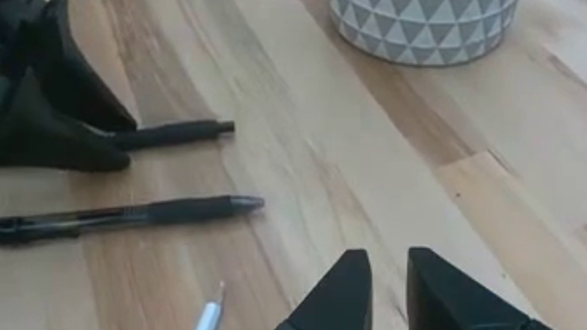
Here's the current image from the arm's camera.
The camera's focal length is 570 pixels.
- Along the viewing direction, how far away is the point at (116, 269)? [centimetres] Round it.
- 27 cm from the camera.
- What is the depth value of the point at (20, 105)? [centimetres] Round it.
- I'd estimate 25 cm.
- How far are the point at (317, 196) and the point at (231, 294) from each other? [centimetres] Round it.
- Close to 7 cm.
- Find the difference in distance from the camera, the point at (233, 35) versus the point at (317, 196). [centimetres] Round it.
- 10 cm.
